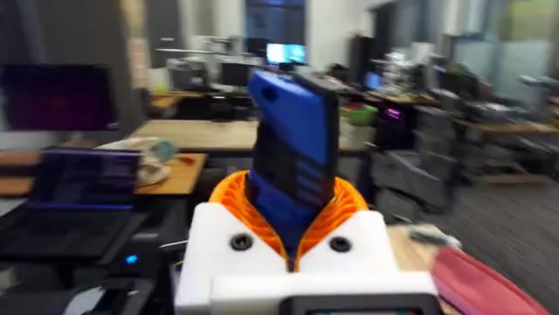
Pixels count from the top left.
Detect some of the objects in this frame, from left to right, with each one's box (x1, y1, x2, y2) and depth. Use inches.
- black computer monitor: [0, 65, 118, 130], 57.2 in
- black laptop: [0, 149, 143, 260], 35.0 in
- black computer monitor: [220, 62, 253, 87], 150.8 in
- black computer monitor: [245, 38, 269, 58], 184.4 in
- green bowl: [341, 105, 377, 126], 73.1 in
- black computer monitor: [346, 35, 374, 85], 175.9 in
- red pouch: [431, 247, 549, 315], 26.7 in

